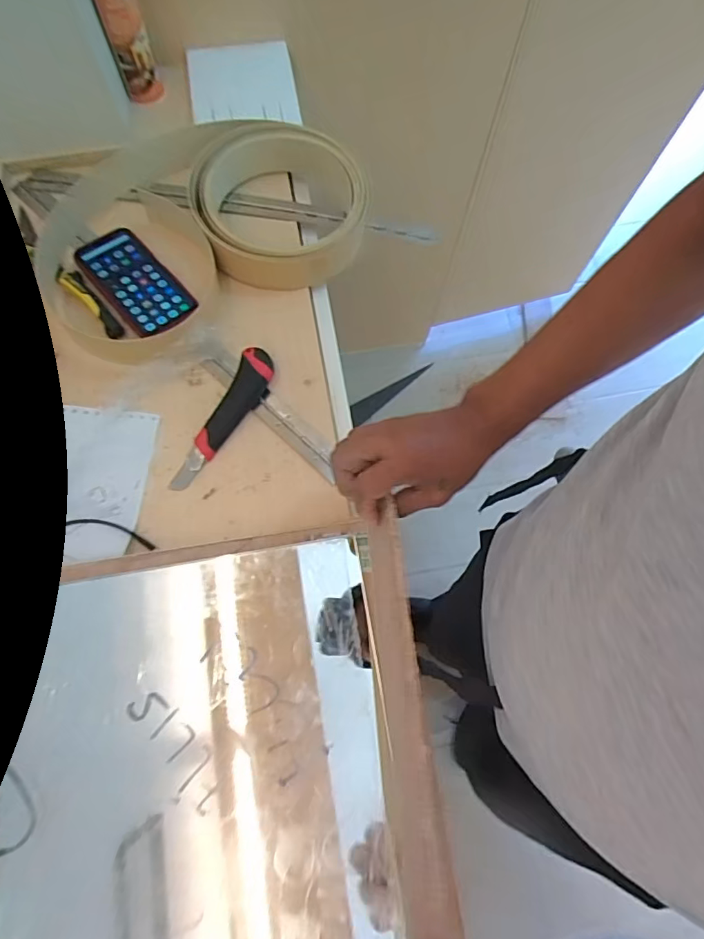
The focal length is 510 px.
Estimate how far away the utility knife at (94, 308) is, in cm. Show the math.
Edges: (60, 270), (122, 338)
Actual size parallel to the image plane ≈ 10.9 cm
Size in pixels = √((122 − 60)² + (338 − 270)²) = 92 px
Depth = focal length × actual size / size in pixels = 510 × 10.9 / 92 = 60.4 cm
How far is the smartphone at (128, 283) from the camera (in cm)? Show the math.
Edges: (95, 238), (174, 328)
Actual size parallel to the image plane ≈ 14.5 cm
Size in pixels = √((174 − 95)² + (328 − 238)²) = 120 px
Depth = focal length × actual size / size in pixels = 510 × 14.5 / 120 = 61.6 cm
